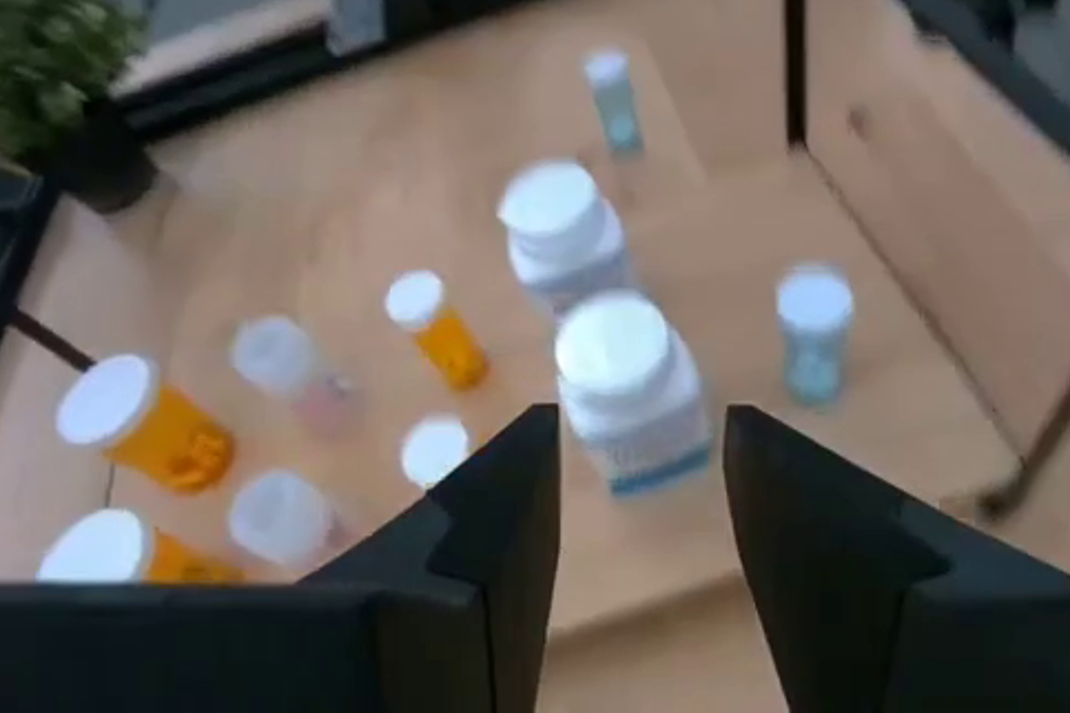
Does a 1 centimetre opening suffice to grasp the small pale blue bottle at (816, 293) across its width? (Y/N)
N

